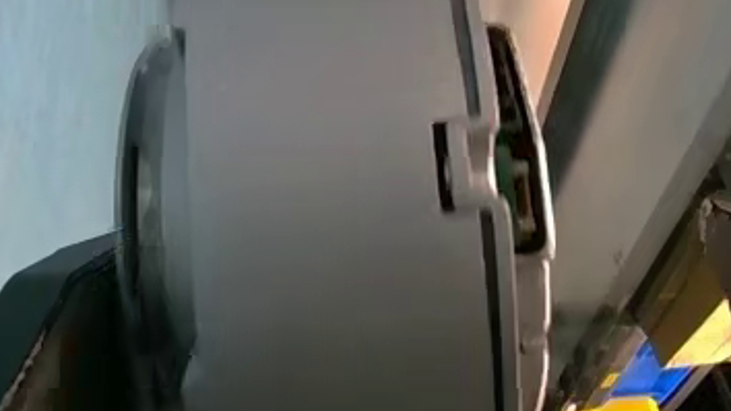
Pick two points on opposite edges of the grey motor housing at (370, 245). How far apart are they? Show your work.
Physical size: about 4.4 cm
Edge pixels: (120, 261), (549, 235)
Apparent size = sqrt((549 - 120)^2 + (261 - 235)^2) = 430 px
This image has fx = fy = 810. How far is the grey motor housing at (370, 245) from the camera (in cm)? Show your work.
Distance = focal length * physical size / apparent size = 810 * 4.4 / 430 = 8.3 cm
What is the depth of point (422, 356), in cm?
7.6
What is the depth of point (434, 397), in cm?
7.7
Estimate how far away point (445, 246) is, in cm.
7.6
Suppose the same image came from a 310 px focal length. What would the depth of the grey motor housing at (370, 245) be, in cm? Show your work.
Distance = focal length * physical size / apparent size = 310 * 4.4 / 430 = 3.2 cm
